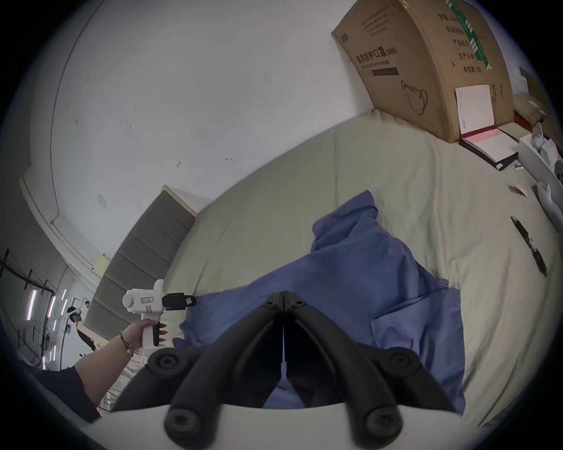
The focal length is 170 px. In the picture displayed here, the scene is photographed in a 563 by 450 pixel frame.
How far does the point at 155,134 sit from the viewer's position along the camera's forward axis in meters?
0.830

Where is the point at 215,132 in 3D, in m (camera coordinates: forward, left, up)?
(0.865, 0.401, 0.566)

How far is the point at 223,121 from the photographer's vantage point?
0.818 m

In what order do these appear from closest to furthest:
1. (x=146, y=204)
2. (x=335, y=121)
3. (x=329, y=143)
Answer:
(x=329, y=143) < (x=335, y=121) < (x=146, y=204)

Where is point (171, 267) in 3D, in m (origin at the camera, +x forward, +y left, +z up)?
(0.875, 0.686, -0.265)

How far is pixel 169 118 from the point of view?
2.516 ft

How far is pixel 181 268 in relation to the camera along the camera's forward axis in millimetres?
738

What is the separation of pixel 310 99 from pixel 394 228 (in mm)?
821

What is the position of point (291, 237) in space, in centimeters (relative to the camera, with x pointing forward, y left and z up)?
(40.9, -2.6, -2.9)

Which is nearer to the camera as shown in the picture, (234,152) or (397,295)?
(397,295)

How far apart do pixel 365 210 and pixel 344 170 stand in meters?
0.207

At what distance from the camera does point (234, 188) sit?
3.505ft

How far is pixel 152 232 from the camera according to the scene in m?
0.907

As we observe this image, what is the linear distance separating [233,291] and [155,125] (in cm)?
118.8

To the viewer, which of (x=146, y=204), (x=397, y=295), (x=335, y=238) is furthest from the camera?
(x=146, y=204)

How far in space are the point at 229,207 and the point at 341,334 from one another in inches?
33.70

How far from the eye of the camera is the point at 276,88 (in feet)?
2.240

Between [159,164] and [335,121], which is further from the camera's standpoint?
[159,164]

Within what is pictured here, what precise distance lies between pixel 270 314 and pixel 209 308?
42.9cm

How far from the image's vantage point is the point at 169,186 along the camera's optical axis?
114.9 cm

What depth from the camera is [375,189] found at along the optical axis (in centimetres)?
34.3

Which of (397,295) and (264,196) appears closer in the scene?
(397,295)

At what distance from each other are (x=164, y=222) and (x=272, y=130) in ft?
3.183
